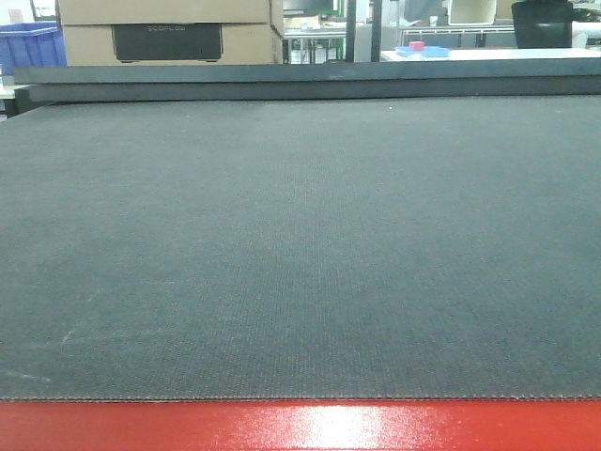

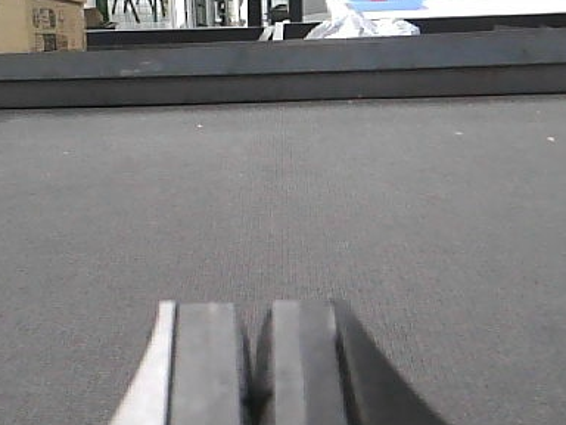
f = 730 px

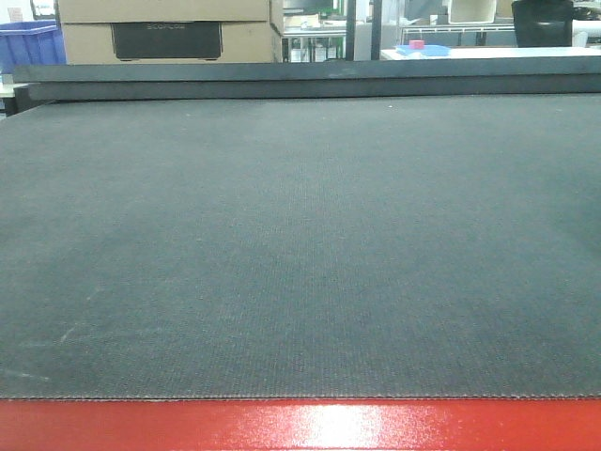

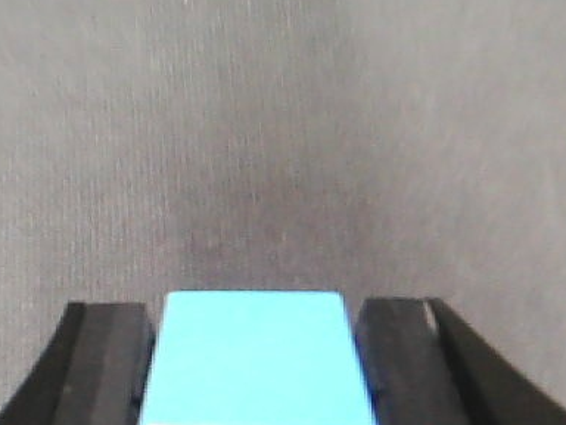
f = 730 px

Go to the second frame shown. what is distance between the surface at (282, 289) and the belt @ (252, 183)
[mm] 208
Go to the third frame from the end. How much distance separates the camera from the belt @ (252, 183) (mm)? 684
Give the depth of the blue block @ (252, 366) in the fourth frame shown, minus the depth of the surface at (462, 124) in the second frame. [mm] -744
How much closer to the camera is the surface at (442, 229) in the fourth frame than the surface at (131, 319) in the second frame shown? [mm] 200
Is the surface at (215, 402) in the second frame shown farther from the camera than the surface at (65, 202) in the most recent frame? No.
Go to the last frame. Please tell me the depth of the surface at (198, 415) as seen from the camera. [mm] 87
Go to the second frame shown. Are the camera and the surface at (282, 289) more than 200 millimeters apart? Yes.
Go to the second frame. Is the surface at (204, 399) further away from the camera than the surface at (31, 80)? No.
